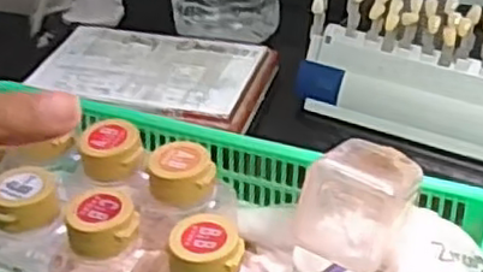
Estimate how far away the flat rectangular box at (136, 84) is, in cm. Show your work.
Edge pixels: (54, 51), (265, 92)
Real span ≈ 14.5 cm
Span in the image = √((265 − 54)² + (92 − 51)²) = 215 px
Focal length ≈ 790 px
Distance from the camera = focal length × real span ÷ span in the image = 790 × 14.5 ÷ 215 = 53.3 cm
